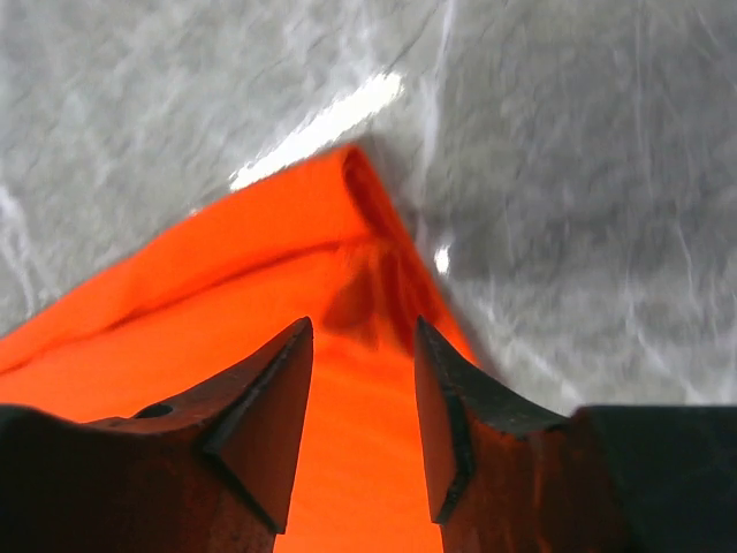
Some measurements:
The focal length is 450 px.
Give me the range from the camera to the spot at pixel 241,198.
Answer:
7.0 in
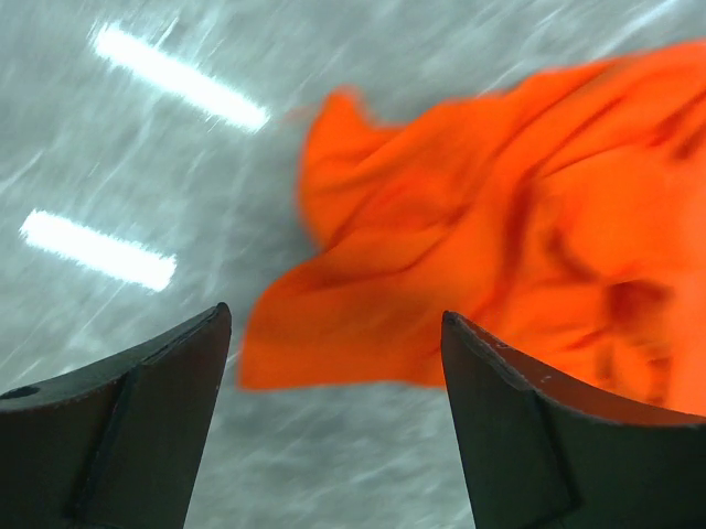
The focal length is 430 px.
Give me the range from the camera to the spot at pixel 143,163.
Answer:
7.9 in
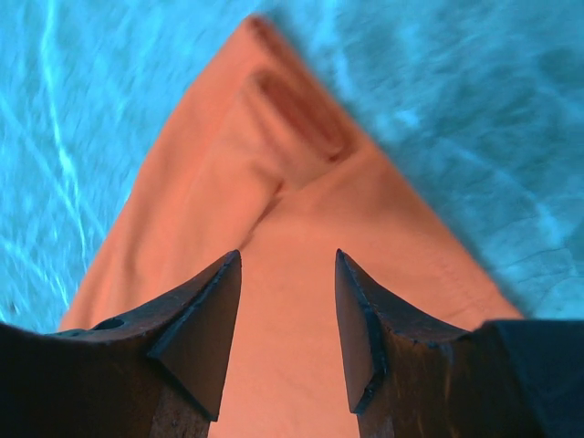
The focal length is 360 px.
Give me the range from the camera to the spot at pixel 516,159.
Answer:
5.5 in
